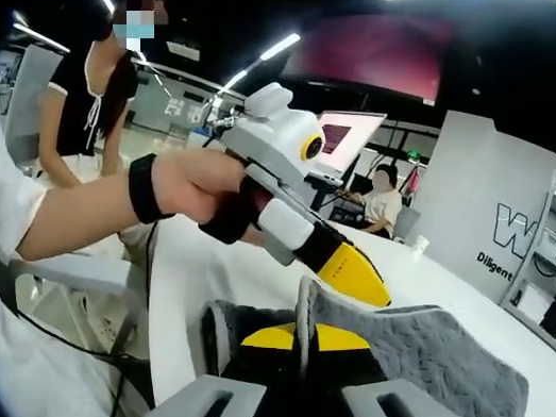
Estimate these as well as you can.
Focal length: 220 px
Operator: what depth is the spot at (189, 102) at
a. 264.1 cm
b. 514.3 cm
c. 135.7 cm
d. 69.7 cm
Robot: b. 514.3 cm
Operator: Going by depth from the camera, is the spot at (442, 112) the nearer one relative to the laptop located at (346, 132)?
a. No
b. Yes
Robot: a. No
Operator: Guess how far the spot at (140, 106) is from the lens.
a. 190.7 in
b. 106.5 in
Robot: a. 190.7 in
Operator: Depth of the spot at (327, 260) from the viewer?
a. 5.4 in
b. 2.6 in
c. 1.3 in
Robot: a. 5.4 in
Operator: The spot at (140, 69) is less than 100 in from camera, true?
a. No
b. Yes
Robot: a. No
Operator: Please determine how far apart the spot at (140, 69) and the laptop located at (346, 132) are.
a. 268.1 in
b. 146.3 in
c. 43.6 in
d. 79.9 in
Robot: a. 268.1 in
